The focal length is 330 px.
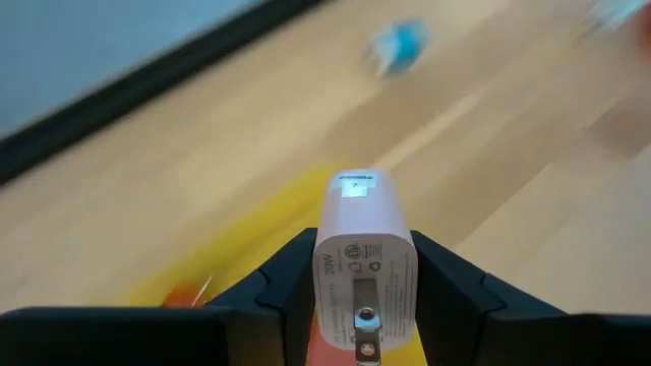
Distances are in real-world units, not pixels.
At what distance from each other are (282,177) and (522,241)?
0.206m

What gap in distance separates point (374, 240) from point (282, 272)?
2.4 centimetres

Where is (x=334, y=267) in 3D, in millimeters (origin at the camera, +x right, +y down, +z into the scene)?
(1, 21, 84)

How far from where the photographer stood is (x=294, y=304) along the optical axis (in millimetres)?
69

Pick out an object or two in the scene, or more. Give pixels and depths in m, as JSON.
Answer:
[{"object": "pale wall charger", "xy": [363, 259], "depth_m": 0.083}]

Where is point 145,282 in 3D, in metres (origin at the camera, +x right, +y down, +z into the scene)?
(-0.130, 0.068, 0.232)

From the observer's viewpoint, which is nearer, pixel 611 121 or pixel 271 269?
pixel 271 269

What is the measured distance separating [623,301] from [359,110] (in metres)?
0.271

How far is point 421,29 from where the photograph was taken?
31.0cm

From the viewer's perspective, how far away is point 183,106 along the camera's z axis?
0.871 ft

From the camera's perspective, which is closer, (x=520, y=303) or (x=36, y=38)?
(x=520, y=303)

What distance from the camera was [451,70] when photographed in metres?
0.303

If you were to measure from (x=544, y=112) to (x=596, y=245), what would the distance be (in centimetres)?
12.6

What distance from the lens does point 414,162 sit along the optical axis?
0.278m

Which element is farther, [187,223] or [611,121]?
[611,121]

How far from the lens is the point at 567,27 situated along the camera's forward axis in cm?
33.1

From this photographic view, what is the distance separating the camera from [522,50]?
1.044 ft

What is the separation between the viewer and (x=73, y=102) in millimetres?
243
